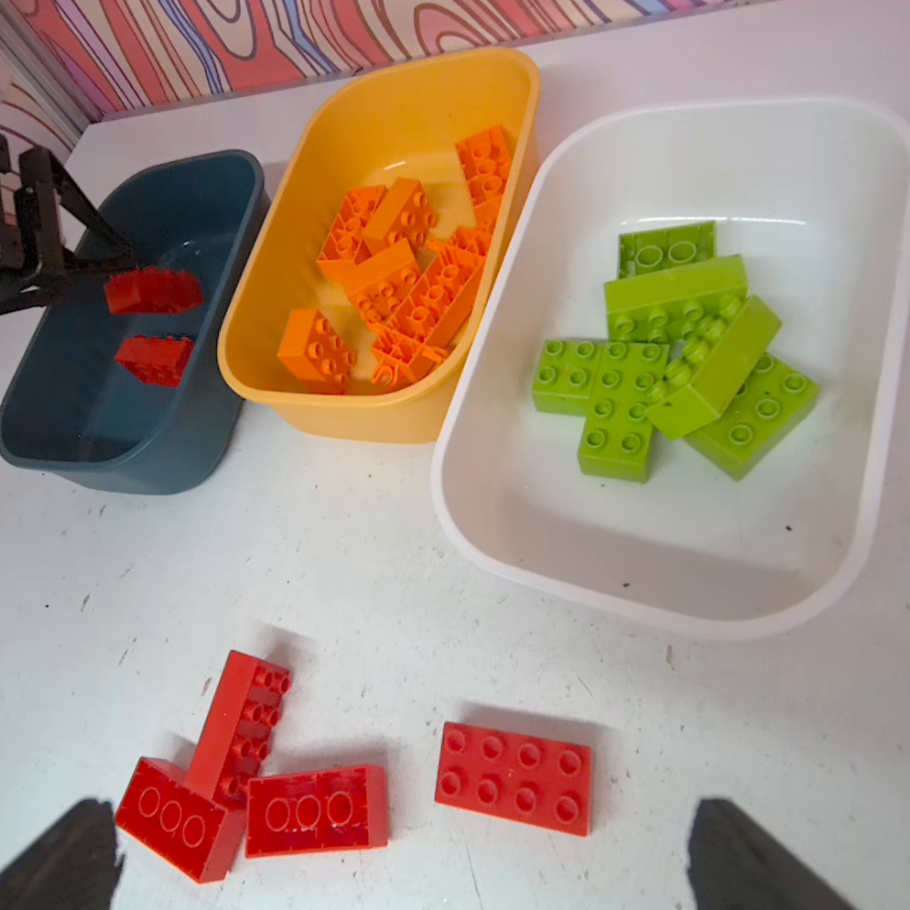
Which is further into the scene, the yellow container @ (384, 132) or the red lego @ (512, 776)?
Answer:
The yellow container is further away.
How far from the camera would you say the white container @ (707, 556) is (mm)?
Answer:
Somewhere near 279mm.
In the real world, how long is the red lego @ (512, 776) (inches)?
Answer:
I make the red lego @ (512, 776) about 2.5in.
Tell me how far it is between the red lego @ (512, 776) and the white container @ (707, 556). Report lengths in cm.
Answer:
I'd say 12.7cm.
